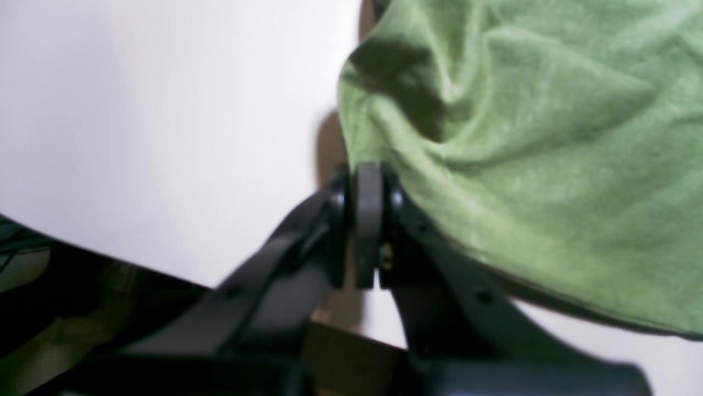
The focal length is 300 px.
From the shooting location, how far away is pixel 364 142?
0.458 ft

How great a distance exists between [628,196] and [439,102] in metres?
0.12

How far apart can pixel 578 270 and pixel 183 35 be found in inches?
9.62

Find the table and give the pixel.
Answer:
(165,109)

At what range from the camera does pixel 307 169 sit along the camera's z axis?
15.8 centimetres

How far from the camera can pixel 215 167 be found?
0.516ft

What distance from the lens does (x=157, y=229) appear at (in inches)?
6.16

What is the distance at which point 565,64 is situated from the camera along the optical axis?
0.15 metres

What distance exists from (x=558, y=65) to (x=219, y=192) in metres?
0.19

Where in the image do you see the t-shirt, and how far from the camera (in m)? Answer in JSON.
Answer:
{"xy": [522, 165], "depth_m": 0.157}

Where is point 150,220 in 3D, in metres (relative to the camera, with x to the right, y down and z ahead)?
(-0.109, 0.010, 0.157)

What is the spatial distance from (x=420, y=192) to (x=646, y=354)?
158 mm

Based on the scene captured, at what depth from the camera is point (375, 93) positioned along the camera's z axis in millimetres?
142

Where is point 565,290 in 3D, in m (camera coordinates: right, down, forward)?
(0.107, 0.046, 0.153)

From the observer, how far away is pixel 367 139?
0.461 ft

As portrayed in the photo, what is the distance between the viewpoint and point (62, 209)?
156 millimetres
